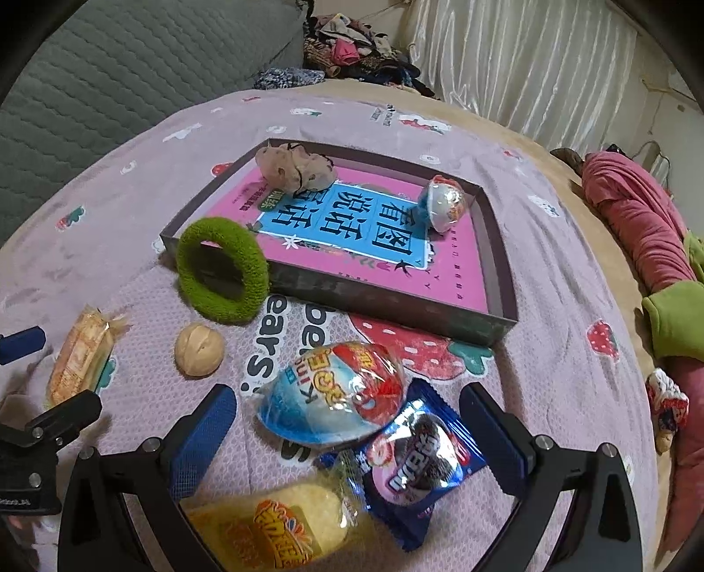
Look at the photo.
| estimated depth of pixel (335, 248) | 0.238m. |
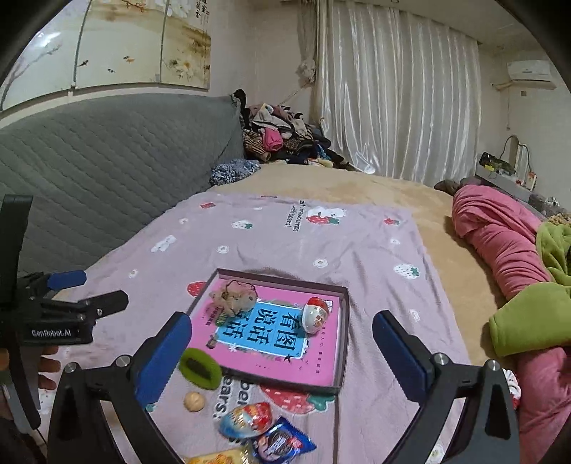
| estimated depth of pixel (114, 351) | 0.304m. |
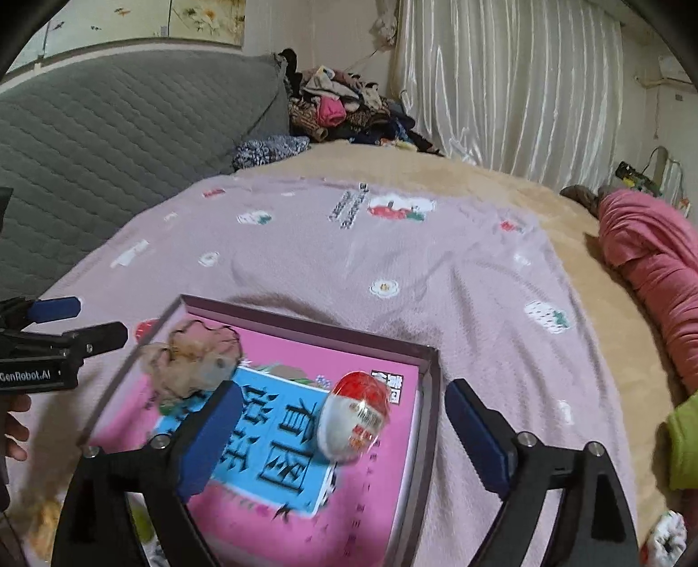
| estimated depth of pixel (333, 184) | 0.673m. |
